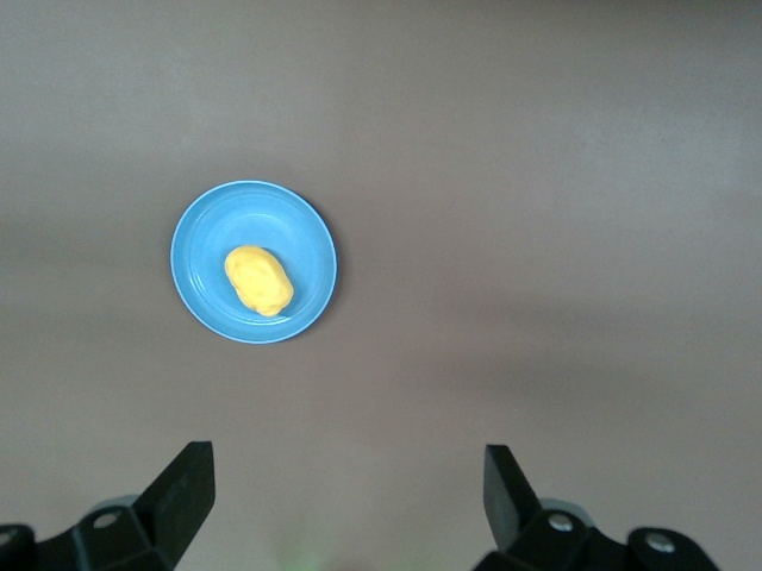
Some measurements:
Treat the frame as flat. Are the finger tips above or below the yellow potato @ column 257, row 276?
Below
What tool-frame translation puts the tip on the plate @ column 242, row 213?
156 mm to the left, 103 mm up, 405 mm forward
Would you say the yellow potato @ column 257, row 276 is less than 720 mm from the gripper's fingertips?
Yes
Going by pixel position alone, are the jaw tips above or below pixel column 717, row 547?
Above
